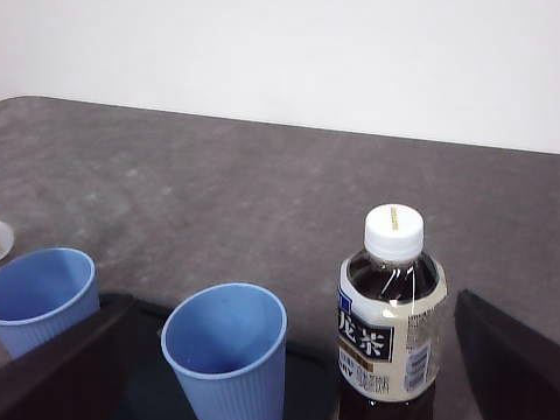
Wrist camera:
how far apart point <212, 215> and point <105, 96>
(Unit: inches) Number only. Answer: 16.7
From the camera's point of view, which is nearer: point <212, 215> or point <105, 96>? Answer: point <212, 215>
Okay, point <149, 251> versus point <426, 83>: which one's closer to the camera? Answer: point <149, 251>
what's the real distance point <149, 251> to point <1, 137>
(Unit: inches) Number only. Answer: 17.6
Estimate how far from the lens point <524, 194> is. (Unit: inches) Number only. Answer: 24.9
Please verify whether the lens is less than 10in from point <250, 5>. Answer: No
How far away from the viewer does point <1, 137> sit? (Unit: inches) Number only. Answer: 34.5
